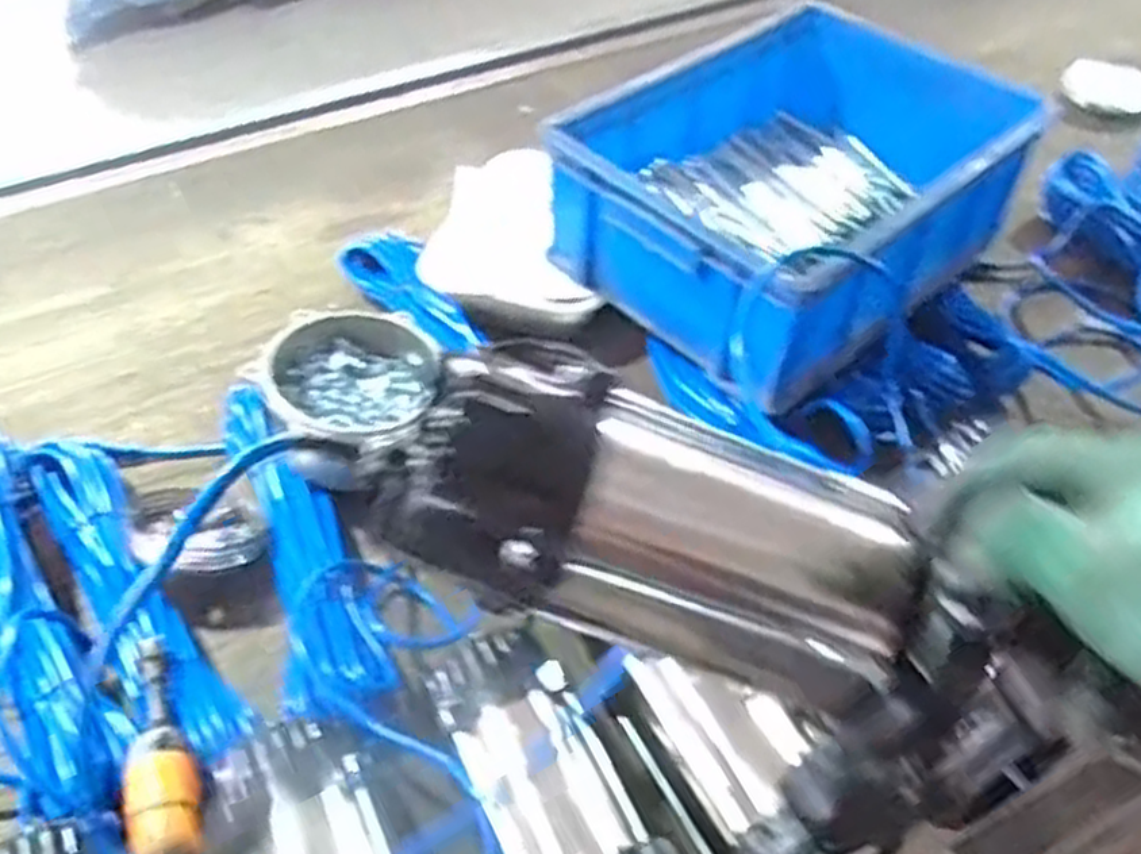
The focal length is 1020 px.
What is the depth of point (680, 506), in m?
0.359
